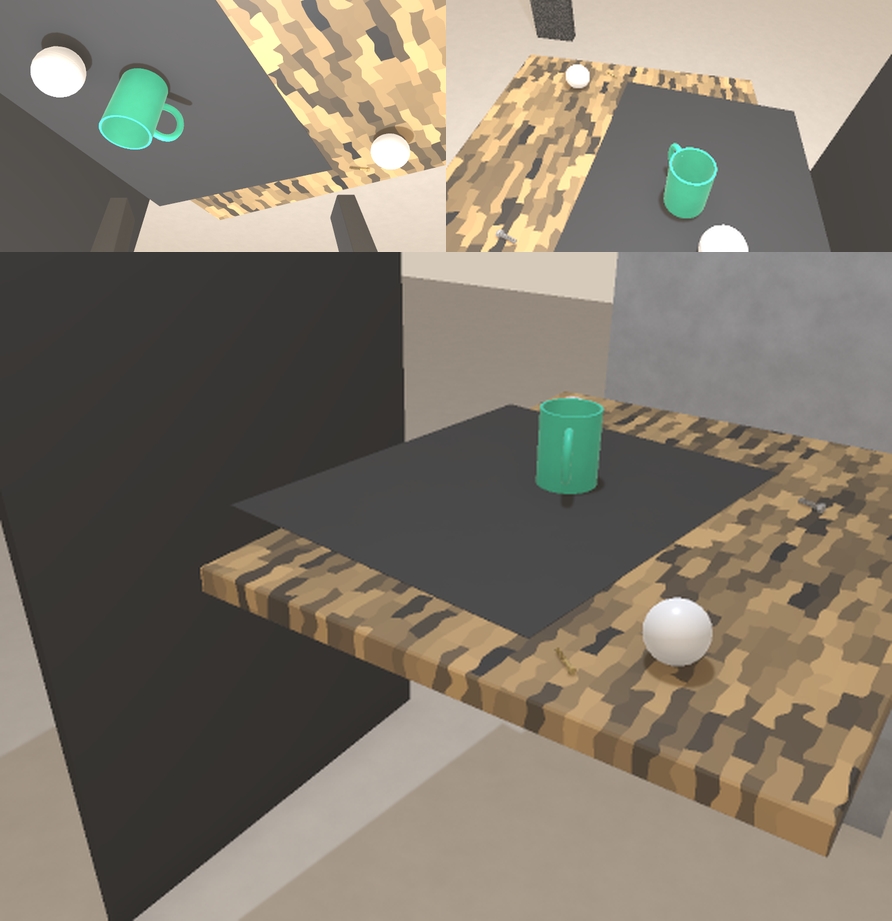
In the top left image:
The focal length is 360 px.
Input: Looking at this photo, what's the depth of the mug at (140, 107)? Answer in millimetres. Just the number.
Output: 456
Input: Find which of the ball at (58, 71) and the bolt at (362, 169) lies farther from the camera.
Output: bolt
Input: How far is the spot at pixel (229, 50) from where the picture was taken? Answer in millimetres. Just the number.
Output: 450
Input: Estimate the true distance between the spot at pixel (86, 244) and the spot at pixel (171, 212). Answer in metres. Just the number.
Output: 1.622
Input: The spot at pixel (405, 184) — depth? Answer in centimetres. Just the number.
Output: 185.8
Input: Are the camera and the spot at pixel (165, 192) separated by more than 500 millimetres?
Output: Yes
